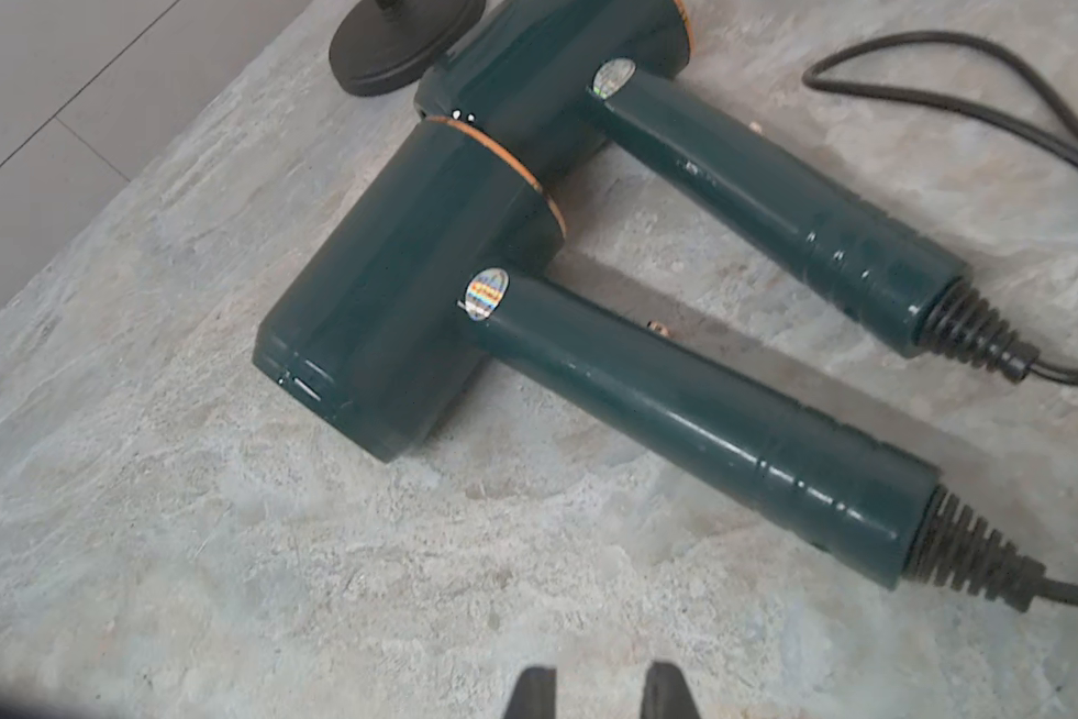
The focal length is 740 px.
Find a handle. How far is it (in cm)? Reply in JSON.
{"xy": [829, 482], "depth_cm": 19.9}
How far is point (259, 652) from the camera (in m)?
0.28
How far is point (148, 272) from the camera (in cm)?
47.2
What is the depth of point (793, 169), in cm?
26.0
